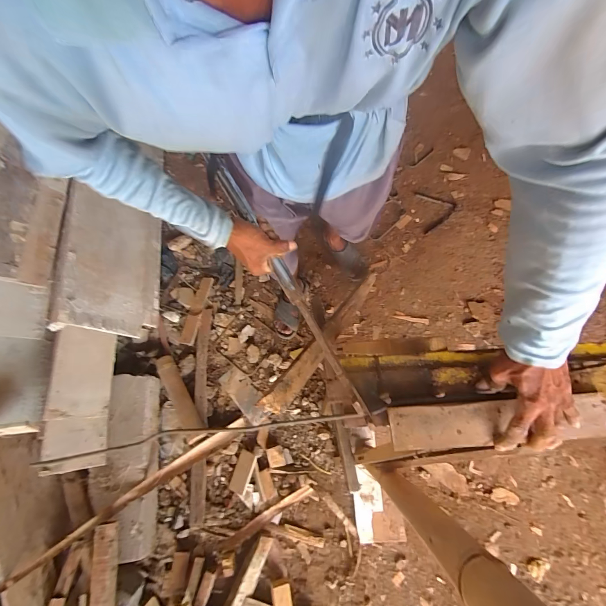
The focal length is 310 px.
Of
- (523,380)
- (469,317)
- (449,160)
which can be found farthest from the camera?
(449,160)

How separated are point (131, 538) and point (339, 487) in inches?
28.07

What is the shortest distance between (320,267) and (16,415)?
119.6cm

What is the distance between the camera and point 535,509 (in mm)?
1130

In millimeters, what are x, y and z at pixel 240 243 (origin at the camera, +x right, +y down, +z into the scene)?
(-95, -91, 473)

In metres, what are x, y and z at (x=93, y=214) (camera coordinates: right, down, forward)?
(-0.784, -0.330, 1.162)

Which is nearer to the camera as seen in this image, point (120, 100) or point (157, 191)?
point (120, 100)

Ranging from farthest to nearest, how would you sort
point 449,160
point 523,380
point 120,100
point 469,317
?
point 449,160, point 469,317, point 523,380, point 120,100

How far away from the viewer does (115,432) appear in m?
1.090

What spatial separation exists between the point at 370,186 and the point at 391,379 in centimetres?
43.3

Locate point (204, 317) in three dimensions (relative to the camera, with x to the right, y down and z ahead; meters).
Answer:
(-0.421, 0.060, 1.322)

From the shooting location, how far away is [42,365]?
1.093m

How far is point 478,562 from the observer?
0.336m

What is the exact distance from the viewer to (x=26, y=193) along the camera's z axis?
3.423ft

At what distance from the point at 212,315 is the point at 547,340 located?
3.887ft

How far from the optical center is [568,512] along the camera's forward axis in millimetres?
1124

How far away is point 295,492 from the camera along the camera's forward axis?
114.1 centimetres

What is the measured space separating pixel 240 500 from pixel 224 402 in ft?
1.173

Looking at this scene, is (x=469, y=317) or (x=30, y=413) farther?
(x=469, y=317)

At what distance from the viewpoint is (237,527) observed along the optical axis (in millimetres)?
1110

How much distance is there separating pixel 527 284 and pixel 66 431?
1280 mm

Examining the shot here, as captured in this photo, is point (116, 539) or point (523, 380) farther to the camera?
point (116, 539)

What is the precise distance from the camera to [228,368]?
1292 millimetres
